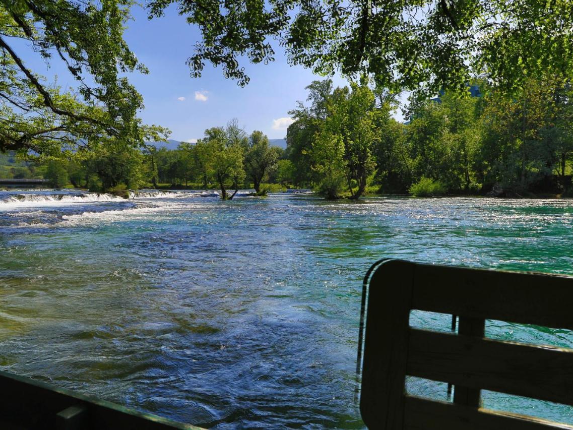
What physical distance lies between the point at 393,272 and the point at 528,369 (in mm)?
816

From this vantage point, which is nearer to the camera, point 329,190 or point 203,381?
point 203,381

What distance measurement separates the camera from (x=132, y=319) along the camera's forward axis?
20.1 feet

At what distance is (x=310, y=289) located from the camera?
803 cm

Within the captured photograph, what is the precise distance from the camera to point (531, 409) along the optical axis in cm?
374

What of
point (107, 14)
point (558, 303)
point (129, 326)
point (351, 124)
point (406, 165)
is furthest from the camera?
point (406, 165)

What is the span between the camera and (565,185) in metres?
45.1

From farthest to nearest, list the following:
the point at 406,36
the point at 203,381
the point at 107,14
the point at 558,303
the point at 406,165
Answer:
the point at 406,165, the point at 107,14, the point at 406,36, the point at 203,381, the point at 558,303

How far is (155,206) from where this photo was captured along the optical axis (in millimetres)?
36034

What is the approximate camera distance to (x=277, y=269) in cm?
987

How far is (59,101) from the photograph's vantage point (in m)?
18.4

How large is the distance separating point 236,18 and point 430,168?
50.8 m

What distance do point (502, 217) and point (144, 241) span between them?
20497 mm

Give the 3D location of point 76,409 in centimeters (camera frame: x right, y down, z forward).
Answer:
(-125, 116, 213)

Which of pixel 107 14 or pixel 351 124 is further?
pixel 351 124

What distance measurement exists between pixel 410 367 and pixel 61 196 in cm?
4825

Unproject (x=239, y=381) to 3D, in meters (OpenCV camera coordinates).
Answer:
(-0.55, 1.97, 4.20)

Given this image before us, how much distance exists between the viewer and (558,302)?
69.8 inches

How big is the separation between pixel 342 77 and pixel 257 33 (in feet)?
10.9

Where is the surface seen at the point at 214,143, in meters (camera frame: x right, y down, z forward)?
(-9.41, -9.44, 46.75)

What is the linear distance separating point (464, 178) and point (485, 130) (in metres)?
7.29

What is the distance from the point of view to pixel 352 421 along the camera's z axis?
11.5 ft

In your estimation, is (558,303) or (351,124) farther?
(351,124)
